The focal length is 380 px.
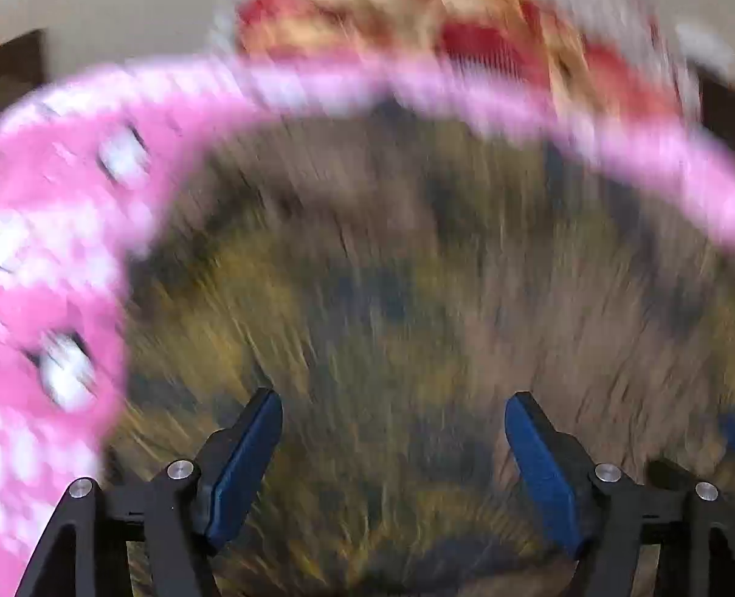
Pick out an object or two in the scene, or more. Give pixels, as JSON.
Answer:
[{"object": "pink garment", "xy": [45, 296]}]

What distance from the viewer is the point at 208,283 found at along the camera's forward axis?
0.154 metres

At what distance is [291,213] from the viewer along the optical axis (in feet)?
0.597

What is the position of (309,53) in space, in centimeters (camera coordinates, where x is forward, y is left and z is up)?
(31.8, 6.3, 24.7)

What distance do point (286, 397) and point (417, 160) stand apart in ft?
0.477

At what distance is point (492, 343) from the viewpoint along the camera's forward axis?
15.0 cm

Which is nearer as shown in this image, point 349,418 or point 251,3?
point 349,418

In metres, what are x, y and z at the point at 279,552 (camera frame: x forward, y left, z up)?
(0.097, 0.029, -0.080)

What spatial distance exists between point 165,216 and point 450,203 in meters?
0.152

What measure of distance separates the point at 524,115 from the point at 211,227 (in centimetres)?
29.2

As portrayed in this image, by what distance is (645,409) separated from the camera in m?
0.134

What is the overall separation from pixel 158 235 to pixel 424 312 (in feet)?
0.448

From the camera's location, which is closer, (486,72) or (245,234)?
(245,234)

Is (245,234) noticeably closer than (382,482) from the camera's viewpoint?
No

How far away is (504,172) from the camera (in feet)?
0.642

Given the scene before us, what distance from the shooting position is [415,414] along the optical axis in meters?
0.129

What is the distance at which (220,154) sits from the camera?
0.182 meters

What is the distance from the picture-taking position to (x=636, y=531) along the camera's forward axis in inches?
1.86
